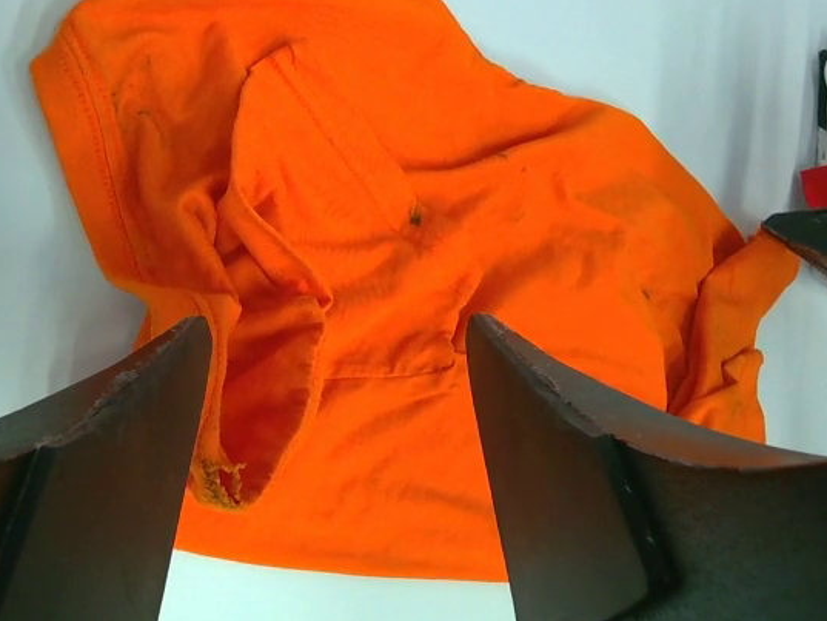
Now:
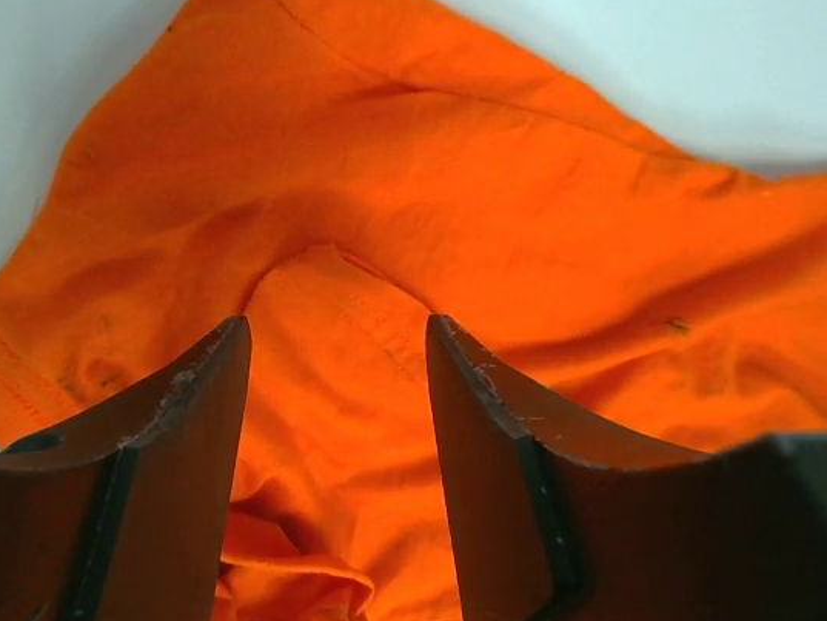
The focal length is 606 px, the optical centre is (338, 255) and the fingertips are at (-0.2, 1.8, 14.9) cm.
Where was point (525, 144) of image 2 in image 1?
[414, 22]
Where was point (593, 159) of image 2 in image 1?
[451, 41]
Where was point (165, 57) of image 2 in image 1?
out of view
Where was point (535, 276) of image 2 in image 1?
[423, 112]
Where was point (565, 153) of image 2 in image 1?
[435, 33]
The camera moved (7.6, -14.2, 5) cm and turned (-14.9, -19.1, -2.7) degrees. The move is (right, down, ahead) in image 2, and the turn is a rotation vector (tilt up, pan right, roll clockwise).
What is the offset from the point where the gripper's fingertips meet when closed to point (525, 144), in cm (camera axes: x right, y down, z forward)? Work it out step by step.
Match in image 1: (414, 22)
Lens distortion: small
With the camera's turn undone = (414, 22) rotated by (14.9, 19.1, 2.7) degrees = (690, -220)
Shift in y = -220 - 144 = -364 px
Pixels from centre = -220 - 255 = -475 px
Depth = (focal length * move down - pixels from centre * move ahead) / shift = (606 * (-14.2) - (-475) * 5) / (-364) = (-8605.2 - (-2375)) / (-364) = -6230.2 / (-364) = 17.1 cm
Right of the camera = (x - centre x) * depth / focal length = (525 - 338) * 17.1 / 606 = 5.3 cm
Down from the camera = (y - centre y) * depth / focal length = (144 - 255) * 17.1 / 606 = -3.1 cm
Offset = (right, down, depth) - fingertips = (5.3, -3.1, 17.1) - (-0.2, 1.8, 14.9) = (5.5, -4.9, 2.2) cm
Would closing now pinch that exact spot? no
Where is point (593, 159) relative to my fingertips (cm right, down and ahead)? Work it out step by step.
Match in image 1: (451, 41)
Lens distortion: small
With the camera's turn undone = (451, 41) rotated by (14.9, 19.1, 2.7) degrees = (741, -198)
Shift in y = -198 - 159 = -357 px
Pixels from centre = -198 - 255 = -453 px
Depth = (focal length * move down - pixels from centre * move ahead) / shift = (606 * (-14.2) - (-453) * 5) / (-357) = (-8605.2 - (-2265)) / (-357) = -6340.2 / (-357) = 17.8 cm
Right of the camera = (x - centre x) * depth / focal length = (593 - 338) * 17.8 / 606 = 7.5 cm
Down from the camera = (y - centre y) * depth / focal length = (159 - 255) * 17.8 / 606 = -2.8 cm
Offset = (right, down, depth) - fingertips = (7.5, -2.8, 17.8) - (-0.2, 1.8, 14.9) = (7.7, -4.6, 2.9) cm
Would closing now pinch that exact spot? no
